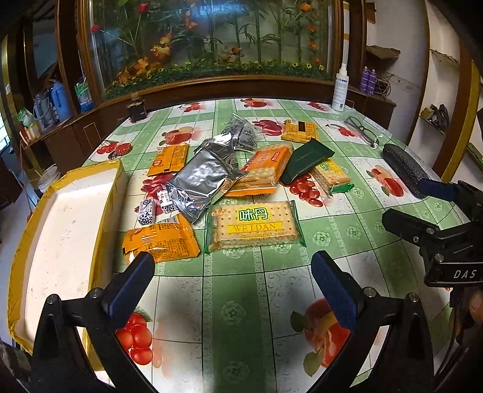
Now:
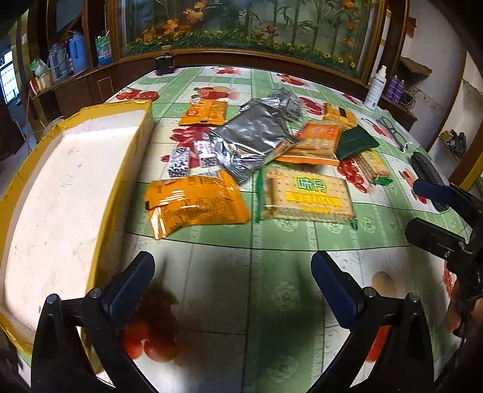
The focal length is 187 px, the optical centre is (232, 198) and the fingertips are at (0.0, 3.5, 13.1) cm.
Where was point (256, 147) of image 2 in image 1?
[202, 191]
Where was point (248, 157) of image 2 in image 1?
[197, 199]
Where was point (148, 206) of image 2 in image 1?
[124, 251]
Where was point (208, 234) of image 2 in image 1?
[170, 268]
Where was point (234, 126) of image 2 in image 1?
[183, 175]
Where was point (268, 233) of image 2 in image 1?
[217, 262]
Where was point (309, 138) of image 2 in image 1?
[253, 169]
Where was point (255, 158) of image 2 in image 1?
[202, 200]
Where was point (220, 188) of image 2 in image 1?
[176, 230]
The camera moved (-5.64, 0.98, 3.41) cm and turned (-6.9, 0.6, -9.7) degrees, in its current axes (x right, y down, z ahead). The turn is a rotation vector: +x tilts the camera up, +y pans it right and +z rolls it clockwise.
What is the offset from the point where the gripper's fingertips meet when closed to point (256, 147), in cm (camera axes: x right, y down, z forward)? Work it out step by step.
Same point in image 1: (202, 191)
Lens distortion: small
Corrected for the turn = (202, 191) rotated by (6.9, -0.6, 9.7) degrees = (203, 163)
Parallax in x = 203 - 256 = -53 px
Pixels from centre = 203 - 232 = -29 px
Depth = (focal length * move right - pixels from centre * move ahead) / parallax = (187 * (-5.64) - (-29) * 3.41) / (-53) = (-1054.68 - (-98.89)) / (-53) = -955.79 / (-53) = 18.0 cm
Right of the camera ≈ 2.4 cm
Down from the camera ≈ -5.0 cm
From the fingertips = (right, down, depth) - fingertips = (2.4, -5.0, 18.0) - (0.0, 3.5, 13.1) = (2.4, -8.5, 4.9) cm
Between the fingers? no
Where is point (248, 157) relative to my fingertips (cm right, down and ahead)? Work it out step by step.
Same point in image 1: (197, 199)
Lens distortion: small
Corrected for the turn = (197, 199) rotated by (6.9, -0.6, 9.7) degrees = (197, 170)
Parallax in x = 197 - 248 = -51 px
Pixels from centre = 197 - 232 = -35 px
Depth = (focal length * move right - pixels from centre * move ahead) / parallax = (187 * (-5.64) - (-35) * 3.41) / (-51) = (-1054.68 - (-119.35)) / (-51) = -935.33 / (-51) = 18.3 cm
Right of the camera = (x - centre x) * depth / focal length = (248 - 232) * 18.3 / 187 = 1.6 cm
Down from the camera = (y - centre y) * depth / focal length = (157 - 198) * 18.3 / 187 = -4.0 cm
From the fingertips = (right, down, depth) - fingertips = (1.6, -4.0, 18.3) - (0.0, 3.5, 13.1) = (1.6, -7.5, 5.2) cm
Between the fingers? no
